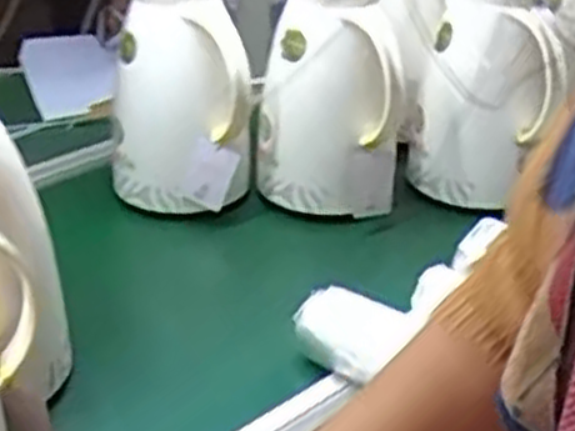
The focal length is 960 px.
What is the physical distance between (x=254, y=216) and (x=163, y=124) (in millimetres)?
153

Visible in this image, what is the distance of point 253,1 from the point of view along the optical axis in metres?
1.420

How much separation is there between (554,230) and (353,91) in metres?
0.696

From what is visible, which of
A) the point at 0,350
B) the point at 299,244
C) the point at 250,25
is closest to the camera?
the point at 0,350

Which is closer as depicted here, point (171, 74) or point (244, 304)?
point (244, 304)

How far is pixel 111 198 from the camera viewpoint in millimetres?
1110

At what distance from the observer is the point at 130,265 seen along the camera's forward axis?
0.962 meters

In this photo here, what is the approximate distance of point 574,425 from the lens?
328 mm

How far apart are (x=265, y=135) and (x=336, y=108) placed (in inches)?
3.62

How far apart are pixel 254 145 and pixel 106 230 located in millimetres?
210

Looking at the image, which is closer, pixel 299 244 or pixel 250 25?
pixel 299 244

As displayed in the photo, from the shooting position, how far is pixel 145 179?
3.693 feet

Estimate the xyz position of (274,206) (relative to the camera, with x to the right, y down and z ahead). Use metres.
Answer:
(-0.016, -0.010, 1.155)

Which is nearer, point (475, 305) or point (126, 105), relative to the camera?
point (475, 305)

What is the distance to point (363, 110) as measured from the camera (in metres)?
1.077

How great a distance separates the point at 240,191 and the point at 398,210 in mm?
184

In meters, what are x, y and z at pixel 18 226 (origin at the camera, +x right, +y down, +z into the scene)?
(-0.209, 0.009, 0.736)

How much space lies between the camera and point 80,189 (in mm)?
1118

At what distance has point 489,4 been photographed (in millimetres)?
1191

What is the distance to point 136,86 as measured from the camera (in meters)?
1.078

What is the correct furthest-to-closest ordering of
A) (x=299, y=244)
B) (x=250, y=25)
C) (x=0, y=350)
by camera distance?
(x=250, y=25), (x=299, y=244), (x=0, y=350)

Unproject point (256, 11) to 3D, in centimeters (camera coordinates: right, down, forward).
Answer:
(-4.6, -30.2, 143.2)

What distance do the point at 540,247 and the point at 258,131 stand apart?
2.402ft
